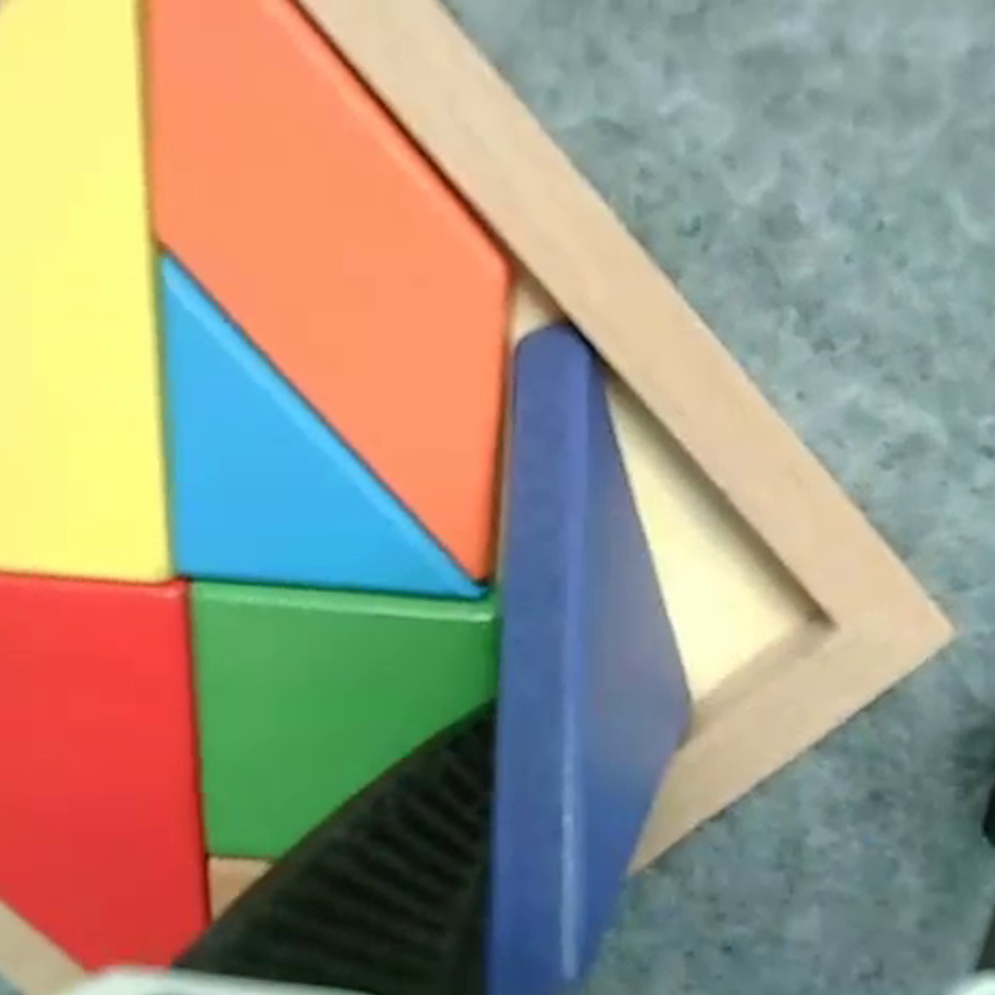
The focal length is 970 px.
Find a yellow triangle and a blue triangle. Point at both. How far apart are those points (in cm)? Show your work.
Yellow triangle: pixel (46, 410), depth ≈ 10.0 cm
Blue triangle: pixel (270, 496), depth ≈ 10.3 cm
Difference in the image plane ≈ 2.3 cm
Depth difference = 10.3 - 10.0 = 0.3 cm
Distance = √(difference in the image plane² + depth difference²) = √(2.3² + 0.3²) = 2.3 cm
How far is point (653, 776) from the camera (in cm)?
9.7
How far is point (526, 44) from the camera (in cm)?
9.9
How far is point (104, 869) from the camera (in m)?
0.117
